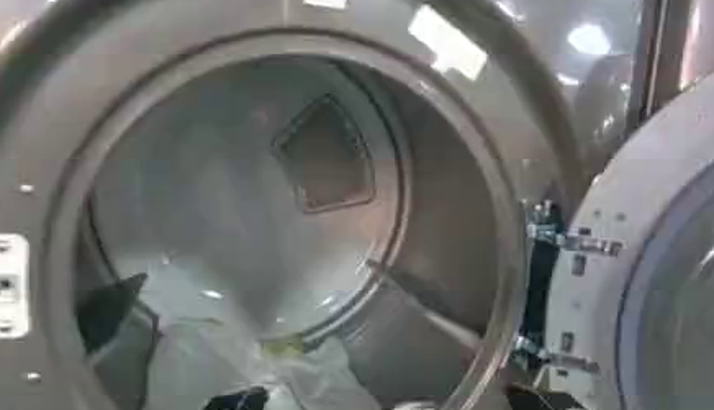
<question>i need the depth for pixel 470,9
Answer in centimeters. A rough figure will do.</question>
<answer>Its depth is about 23 cm.</answer>
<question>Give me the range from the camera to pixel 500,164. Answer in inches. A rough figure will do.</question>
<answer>Its depth is about 10 in.</answer>
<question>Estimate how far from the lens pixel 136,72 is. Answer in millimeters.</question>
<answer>210 mm.</answer>
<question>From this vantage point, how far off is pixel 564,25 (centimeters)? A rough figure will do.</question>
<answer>About 25 cm.</answer>
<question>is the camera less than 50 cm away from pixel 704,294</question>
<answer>yes</answer>
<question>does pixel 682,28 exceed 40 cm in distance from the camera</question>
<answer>no</answer>
